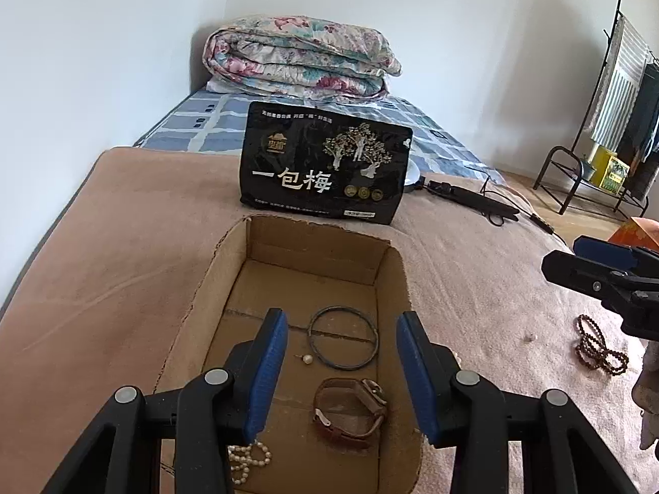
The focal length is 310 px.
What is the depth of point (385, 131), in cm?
41.8
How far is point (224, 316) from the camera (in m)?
0.280
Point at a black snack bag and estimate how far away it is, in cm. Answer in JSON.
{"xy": [306, 160], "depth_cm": 42.1}
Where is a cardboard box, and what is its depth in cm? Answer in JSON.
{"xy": [301, 267], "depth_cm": 34.8}
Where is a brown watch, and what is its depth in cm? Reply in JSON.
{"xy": [348, 406], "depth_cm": 23.5}
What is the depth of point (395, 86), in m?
1.580
